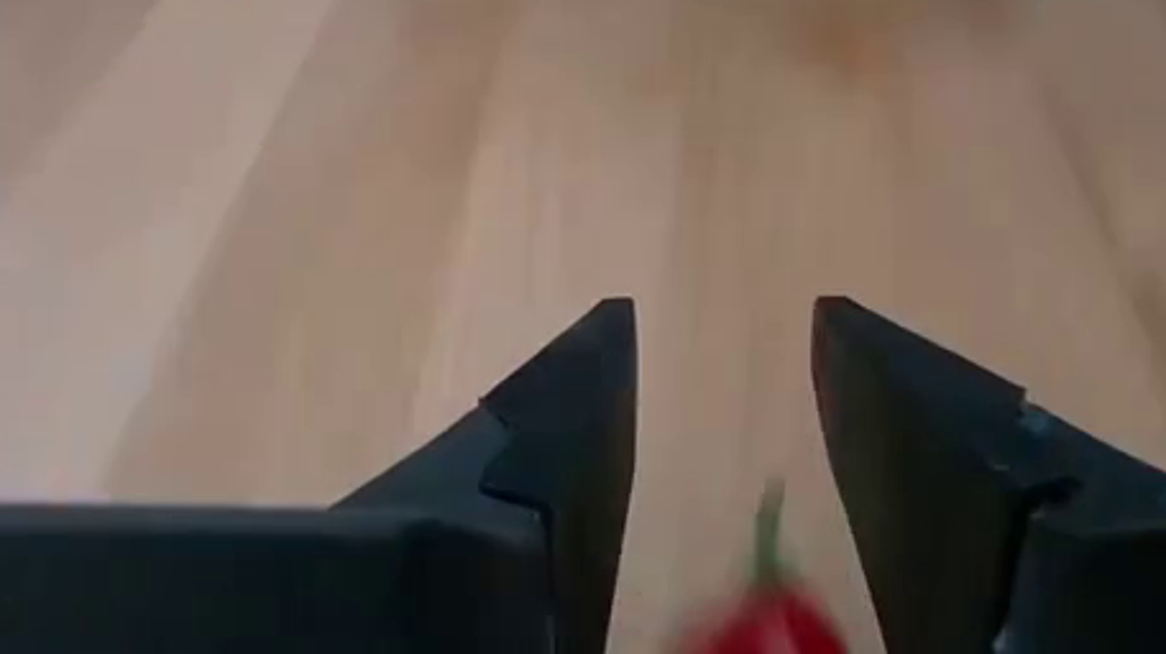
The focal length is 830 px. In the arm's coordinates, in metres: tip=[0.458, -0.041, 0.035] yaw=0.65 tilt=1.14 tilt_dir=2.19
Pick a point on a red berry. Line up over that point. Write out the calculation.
Red berry: at (768, 616)
Spot straight below the gripper: (696, 488)
Error right in the picture ≈ 0.010 m
Error up in the picture ≈ -0.019 m
Picture right, in the arm's axes = (cos(yaw), sin(yaw)) = (cos(0.65), sin(0.65)) = (0.796, 0.605)
Picture up, in the arm's axes = (-sin(yaw), cos(yaw)) = (-0.605, 0.796)
Move = error right * picture right + error up * picture up = 0.010 * (0.796, 0.605) + (-0.019) * (-0.605, 0.796) = (0.019, -0.009) m
Target = tip + move = (0.458, -0.041) + (0.019, -0.009) = (0.477, -0.050) m
Length of the move = sqrt(0.019^2 + (-0.009)^2) = 0.021 m
Already lined up (within 0.02 m)? 0.021 >= 0.02, so no
